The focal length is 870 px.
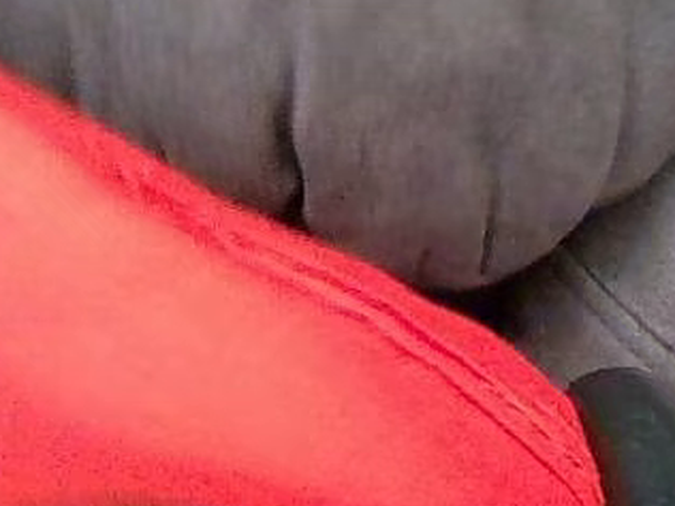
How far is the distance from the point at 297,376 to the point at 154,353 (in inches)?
0.65

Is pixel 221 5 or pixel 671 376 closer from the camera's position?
pixel 221 5

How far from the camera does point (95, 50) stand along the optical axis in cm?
12.5

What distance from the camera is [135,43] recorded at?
123mm

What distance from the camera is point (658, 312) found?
0.168 m

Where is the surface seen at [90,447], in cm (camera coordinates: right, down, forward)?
(-2.2, 1.8, 8.0)

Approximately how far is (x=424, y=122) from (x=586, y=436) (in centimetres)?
7.2

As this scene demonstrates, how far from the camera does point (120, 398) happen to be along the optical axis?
0.078 meters

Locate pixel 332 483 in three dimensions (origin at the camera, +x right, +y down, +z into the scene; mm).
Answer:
(0, 17, 63)

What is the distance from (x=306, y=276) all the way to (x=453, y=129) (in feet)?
0.177

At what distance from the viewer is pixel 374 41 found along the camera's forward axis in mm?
126

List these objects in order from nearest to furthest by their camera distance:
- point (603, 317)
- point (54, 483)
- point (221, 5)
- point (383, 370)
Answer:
point (383, 370)
point (54, 483)
point (221, 5)
point (603, 317)

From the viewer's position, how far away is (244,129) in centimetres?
12.6

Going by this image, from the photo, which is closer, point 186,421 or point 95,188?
point 186,421

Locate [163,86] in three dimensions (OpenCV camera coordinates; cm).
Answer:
(-2.3, -2.2, 12.4)

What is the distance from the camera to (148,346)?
0.080m

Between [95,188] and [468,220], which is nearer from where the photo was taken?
[95,188]

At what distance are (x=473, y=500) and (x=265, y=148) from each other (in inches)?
3.07

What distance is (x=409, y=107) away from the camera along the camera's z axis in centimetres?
13.0

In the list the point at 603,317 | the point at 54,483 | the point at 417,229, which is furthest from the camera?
the point at 603,317

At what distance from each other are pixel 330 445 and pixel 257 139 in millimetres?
70

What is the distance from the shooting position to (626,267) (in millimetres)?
173

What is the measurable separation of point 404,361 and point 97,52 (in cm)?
7.6
